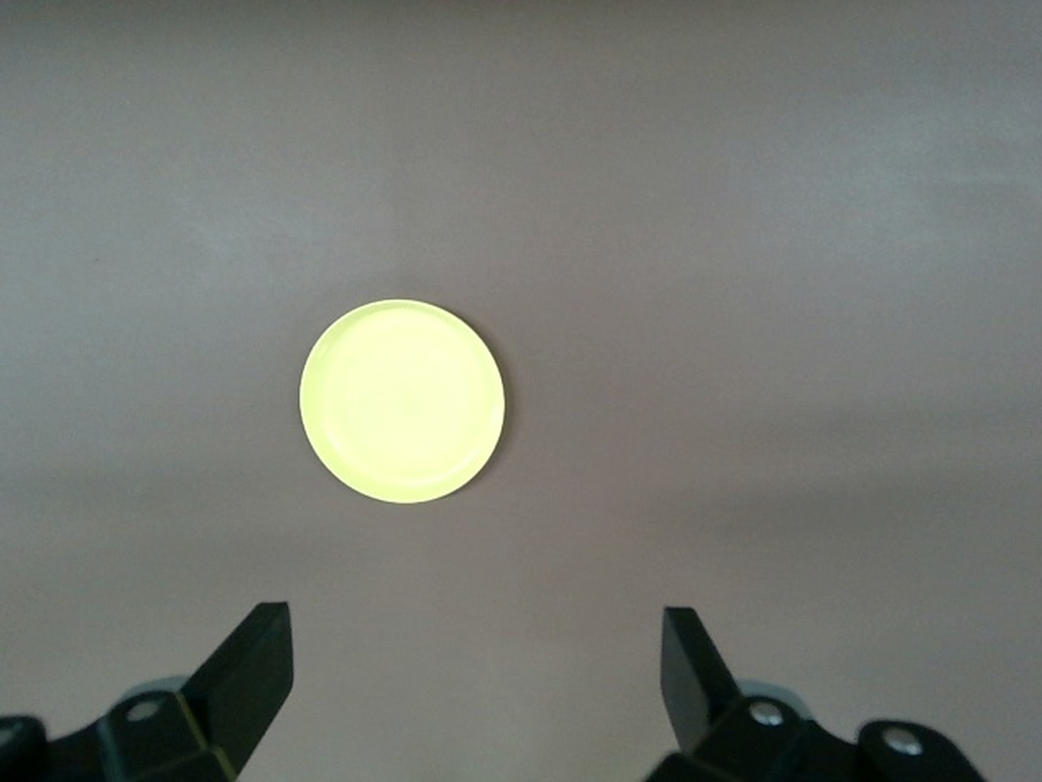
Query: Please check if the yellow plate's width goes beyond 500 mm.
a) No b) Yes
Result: a) No
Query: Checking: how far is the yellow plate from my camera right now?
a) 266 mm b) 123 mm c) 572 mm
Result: c) 572 mm
